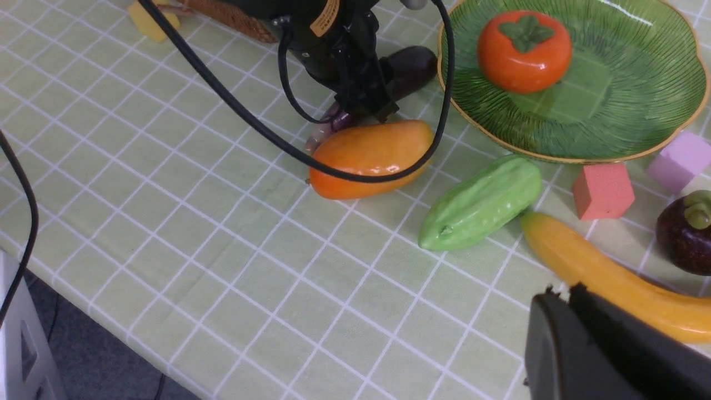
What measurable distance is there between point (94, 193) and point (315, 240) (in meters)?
0.234

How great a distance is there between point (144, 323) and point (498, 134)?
14.39 inches

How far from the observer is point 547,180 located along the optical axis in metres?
0.471

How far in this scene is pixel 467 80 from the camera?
523 millimetres

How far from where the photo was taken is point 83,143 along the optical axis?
0.538 meters

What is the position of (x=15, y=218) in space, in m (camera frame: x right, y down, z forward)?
(-0.347, 0.009, 0.500)

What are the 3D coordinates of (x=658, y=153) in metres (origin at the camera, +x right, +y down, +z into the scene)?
(0.273, -0.052, 0.474)

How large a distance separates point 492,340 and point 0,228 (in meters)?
0.477

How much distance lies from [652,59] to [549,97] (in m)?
0.111

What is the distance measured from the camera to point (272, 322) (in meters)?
0.428

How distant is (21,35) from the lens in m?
0.629

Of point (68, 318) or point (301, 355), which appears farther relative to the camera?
point (68, 318)

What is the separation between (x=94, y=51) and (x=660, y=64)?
2.061ft

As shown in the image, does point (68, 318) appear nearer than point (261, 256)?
No

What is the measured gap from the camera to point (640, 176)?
0.465 meters

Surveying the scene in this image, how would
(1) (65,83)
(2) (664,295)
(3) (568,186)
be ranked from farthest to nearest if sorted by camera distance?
1. (1) (65,83)
2. (3) (568,186)
3. (2) (664,295)

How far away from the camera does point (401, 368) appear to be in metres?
0.403

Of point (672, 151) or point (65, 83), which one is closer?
point (672, 151)

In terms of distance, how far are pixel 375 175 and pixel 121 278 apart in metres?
0.249

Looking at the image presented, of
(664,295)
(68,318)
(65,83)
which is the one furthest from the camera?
(68,318)

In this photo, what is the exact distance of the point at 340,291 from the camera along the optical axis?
0.436 meters

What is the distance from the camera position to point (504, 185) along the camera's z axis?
41.9 cm

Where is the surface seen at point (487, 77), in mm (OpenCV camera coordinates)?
(120, -131, 501)
